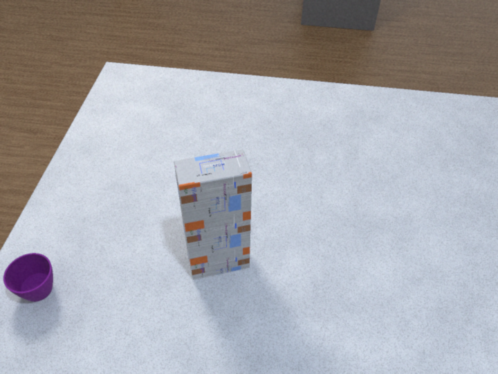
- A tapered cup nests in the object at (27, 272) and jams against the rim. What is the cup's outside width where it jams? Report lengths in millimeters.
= 48
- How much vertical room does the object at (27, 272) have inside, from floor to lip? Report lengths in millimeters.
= 30
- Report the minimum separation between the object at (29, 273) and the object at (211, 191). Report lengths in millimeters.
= 153
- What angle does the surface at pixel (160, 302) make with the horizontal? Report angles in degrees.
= 0
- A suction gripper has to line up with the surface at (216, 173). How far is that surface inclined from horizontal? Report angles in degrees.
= 0
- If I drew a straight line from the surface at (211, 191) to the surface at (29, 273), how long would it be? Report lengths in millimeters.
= 265
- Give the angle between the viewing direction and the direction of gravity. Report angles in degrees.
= 41
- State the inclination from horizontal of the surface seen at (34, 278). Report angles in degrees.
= 1
